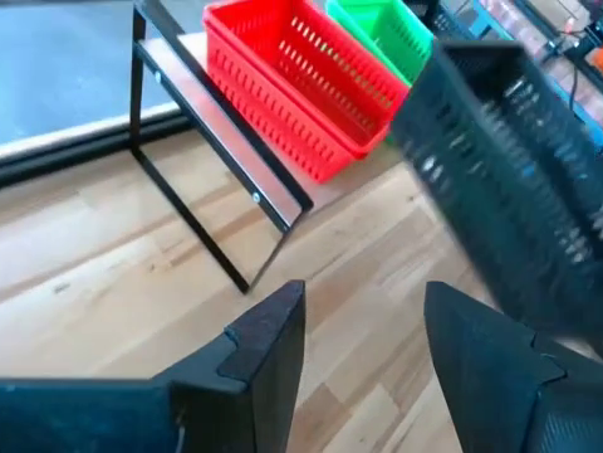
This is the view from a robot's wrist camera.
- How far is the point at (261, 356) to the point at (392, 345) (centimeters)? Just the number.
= 42.3
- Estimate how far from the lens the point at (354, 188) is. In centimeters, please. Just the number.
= 35.4
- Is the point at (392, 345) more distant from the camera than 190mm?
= yes
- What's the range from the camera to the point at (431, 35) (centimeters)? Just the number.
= 43.3
